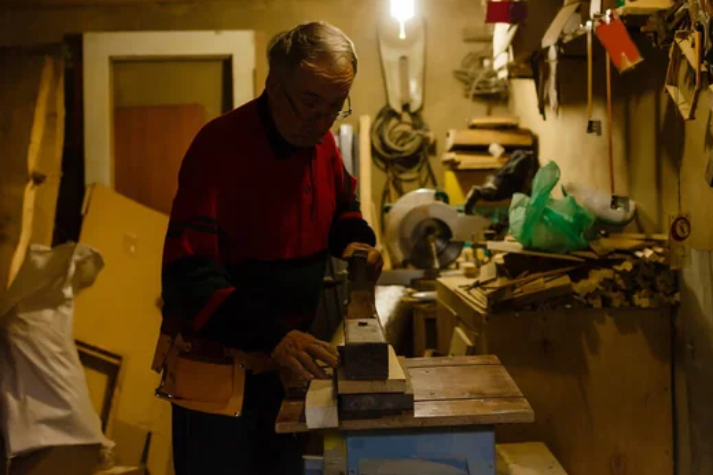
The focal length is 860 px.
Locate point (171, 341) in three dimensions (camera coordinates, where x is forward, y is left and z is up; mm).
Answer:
(1885, 405, -226)

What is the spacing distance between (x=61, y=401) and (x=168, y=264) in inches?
74.7

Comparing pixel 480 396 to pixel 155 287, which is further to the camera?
pixel 155 287

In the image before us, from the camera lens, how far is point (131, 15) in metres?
4.93

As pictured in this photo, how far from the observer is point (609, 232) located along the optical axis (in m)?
3.04

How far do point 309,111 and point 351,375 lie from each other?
0.59 metres

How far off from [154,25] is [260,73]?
69 centimetres

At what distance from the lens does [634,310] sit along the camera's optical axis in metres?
2.75

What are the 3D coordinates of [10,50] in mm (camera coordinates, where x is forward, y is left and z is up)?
(4700, 1882, 1020)

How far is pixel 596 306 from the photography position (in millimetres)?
2739

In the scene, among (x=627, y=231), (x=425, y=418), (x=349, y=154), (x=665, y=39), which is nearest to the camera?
(x=425, y=418)

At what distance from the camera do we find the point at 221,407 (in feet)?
5.96

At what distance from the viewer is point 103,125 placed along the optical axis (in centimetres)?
477

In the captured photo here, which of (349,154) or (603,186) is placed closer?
(603,186)

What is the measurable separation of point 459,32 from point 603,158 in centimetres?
192

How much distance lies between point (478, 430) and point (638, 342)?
1254 millimetres

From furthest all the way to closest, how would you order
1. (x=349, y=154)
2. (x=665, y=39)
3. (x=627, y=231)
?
(x=349, y=154)
(x=627, y=231)
(x=665, y=39)

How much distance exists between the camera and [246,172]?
1.86 m

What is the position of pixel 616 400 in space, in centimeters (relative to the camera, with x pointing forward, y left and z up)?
(277, -84, -53)

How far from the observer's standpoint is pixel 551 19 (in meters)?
3.47

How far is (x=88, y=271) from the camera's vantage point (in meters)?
3.90

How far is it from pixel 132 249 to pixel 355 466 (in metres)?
2.94
